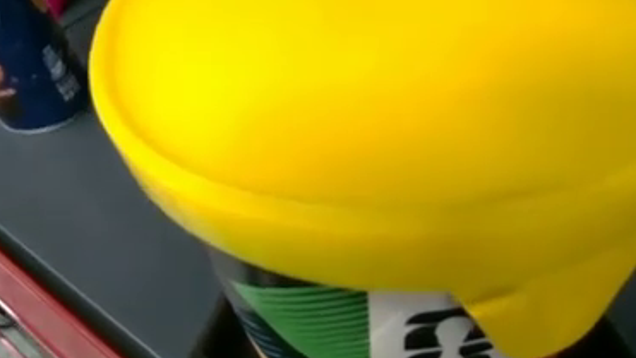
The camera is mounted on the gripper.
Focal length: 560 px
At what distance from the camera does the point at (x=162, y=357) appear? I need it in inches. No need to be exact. About 11in.
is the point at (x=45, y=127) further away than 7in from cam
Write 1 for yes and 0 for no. 1
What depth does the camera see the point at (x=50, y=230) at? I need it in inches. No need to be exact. About 13in.
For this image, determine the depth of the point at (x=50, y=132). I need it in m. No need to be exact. About 0.38m.
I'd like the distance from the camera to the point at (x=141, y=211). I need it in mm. About 332mm.
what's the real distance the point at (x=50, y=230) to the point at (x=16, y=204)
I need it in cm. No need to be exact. About 3cm.
